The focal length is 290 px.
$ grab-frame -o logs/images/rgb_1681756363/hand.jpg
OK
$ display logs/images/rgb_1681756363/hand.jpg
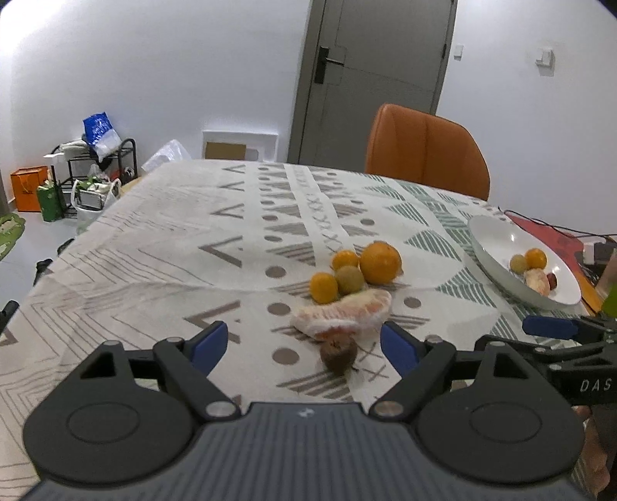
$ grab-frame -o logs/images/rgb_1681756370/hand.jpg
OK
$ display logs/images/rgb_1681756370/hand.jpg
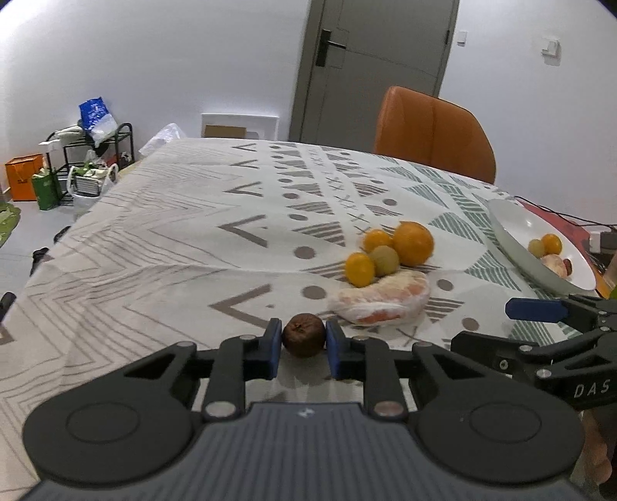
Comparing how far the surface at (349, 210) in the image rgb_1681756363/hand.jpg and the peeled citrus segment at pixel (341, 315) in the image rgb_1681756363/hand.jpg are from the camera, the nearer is the peeled citrus segment at pixel (341, 315) in the image rgb_1681756363/hand.jpg.
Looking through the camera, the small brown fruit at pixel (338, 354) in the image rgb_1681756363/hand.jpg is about 18 cm away.
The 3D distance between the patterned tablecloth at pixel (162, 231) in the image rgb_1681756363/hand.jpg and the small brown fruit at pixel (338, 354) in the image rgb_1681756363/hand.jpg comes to 23 cm.
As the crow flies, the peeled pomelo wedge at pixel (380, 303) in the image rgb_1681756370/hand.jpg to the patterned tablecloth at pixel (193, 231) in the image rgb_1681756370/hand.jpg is 17 cm.
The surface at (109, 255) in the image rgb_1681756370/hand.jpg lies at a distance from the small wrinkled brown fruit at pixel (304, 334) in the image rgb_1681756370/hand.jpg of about 18 cm.
